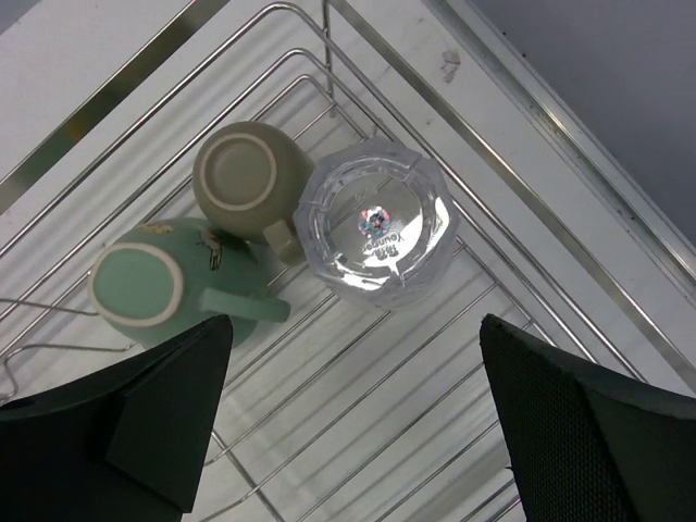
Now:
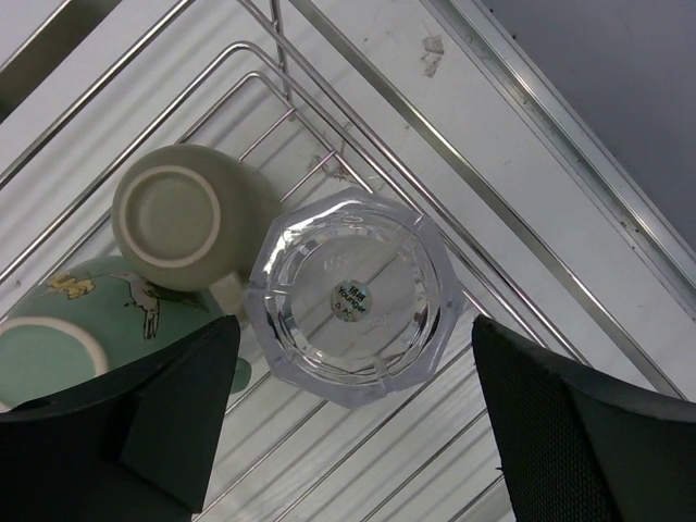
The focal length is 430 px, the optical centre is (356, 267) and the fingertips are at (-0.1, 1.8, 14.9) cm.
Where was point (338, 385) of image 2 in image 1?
[361, 289]
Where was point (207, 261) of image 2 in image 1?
[263, 207]
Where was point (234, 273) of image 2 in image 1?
[282, 220]
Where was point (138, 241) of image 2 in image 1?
[212, 190]
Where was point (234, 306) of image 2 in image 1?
[282, 246]
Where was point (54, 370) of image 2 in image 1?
[145, 284]
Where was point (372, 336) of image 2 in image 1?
[388, 248]
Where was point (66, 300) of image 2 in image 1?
[155, 235]
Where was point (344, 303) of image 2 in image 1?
[368, 223]
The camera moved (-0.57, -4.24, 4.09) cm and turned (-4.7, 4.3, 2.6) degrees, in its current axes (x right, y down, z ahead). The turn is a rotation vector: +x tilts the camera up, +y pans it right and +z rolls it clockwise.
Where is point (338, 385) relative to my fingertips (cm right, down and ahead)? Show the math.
In image 1: (361, 289)
Lens distortion: small
Corrected for the turn = (361, 289) rotated by (4.7, -4.3, -2.6) degrees = (329, 254)
Shift in y = 254 - 385 = -131 px
Pixels from centre = 254 - 267 = -13 px
Depth = (focal length * move down - pixels from centre * move ahead) / shift = (430 * (-4.24) - (-13) * 4.09) / (-131) = (-1823.2 - (-53.17)) / (-131) = -1770.03 / (-131) = 13.5 cm
Right of the camera = (x - centre x) * depth / focal length = (338 - 356) * 13.5 / 430 = -0.6 cm
Down from the camera = (y - centre y) * depth / focal length = (385 - 267) * 13.5 / 430 = 3.7 cm
Offset = (right, down, depth) - fingertips = (-0.6, 3.7, 13.5) - (-0.1, 1.8, 14.9) = (-0.5, 1.9, -1.4) cm
Between the fingers? yes
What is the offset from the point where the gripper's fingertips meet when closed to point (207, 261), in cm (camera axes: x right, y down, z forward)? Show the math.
In image 1: (263, 207)
Lens distortion: small
Corrected for the turn = (263, 207) rotated by (4.7, -4.3, -2.6) degrees = (223, 174)
Shift in y = 174 - 261 = -87 px
Pixels from centre = 174 - 267 = -93 px
Depth = (focal length * move down - pixels from centre * move ahead) / shift = (430 * (-4.24) - (-93) * 4.09) / (-87) = (-1823.2 - (-380.37)) / (-87) = -1442.83 / (-87) = 16.6 cm
Right of the camera = (x - centre x) * depth / focal length = (207 - 356) * 16.6 / 430 = -5.8 cm
Down from the camera = (y - centre y) * depth / focal length = (261 - 267) * 16.6 / 430 = -0.2 cm
Offset = (right, down, depth) - fingertips = (-5.8, -0.2, 16.6) - (-0.1, 1.8, 14.9) = (-5.7, -2.0, 1.7) cm
Between the fingers? no
